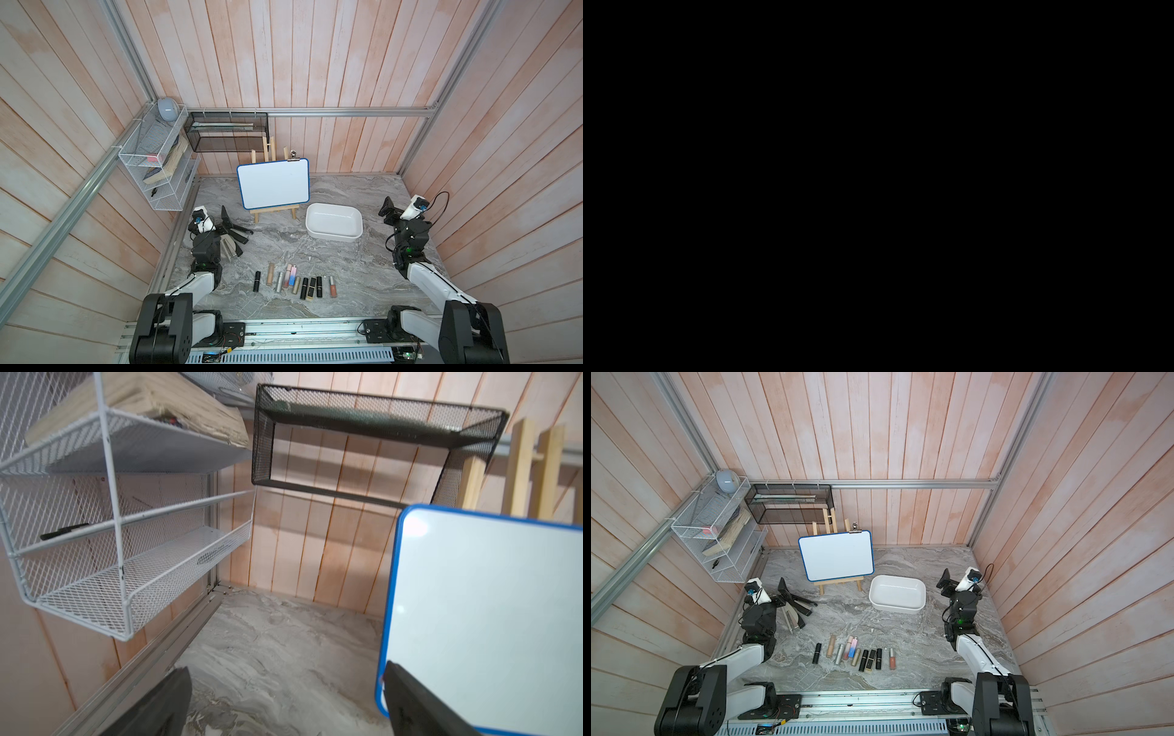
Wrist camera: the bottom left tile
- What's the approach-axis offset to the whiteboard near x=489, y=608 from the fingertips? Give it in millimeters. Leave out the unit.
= 82
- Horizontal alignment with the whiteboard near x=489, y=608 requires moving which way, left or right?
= right
